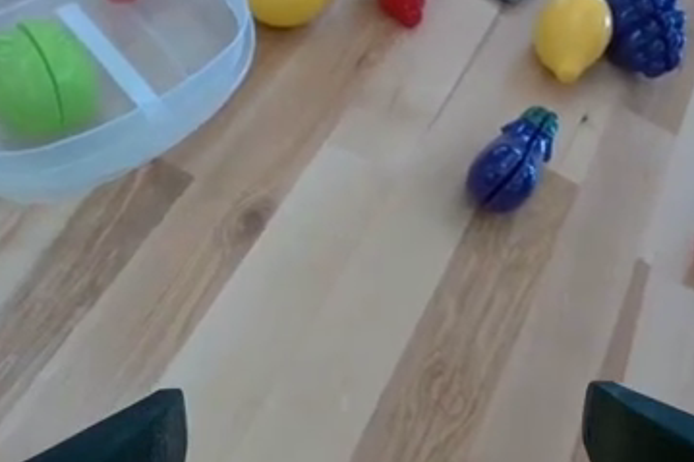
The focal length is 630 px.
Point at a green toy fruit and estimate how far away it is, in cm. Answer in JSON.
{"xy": [33, 68], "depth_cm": 26.7}
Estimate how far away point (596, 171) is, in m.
0.361
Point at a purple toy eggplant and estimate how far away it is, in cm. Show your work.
Location: (505, 169)
Edge pixels: (494, 139), (538, 177)
Span in pixels = √((538 - 494)² + (177 - 139)²) = 58 px
Physical span ≈ 3.0 cm
Depth = focal length × physical span / span in pixels = 630 × 3.0 / 58 = 32.6 cm
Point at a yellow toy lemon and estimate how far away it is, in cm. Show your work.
Location: (575, 18)
Edge pixels: (546, 4), (599, 57)
Span in pixels = √((599 - 546)² + (57 - 4)²) = 75 px
Physical span ≈ 4.5 cm
Depth = focal length × physical span / span in pixels = 630 × 4.5 / 75 = 37.8 cm
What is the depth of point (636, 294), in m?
0.331
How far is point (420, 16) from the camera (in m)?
0.374
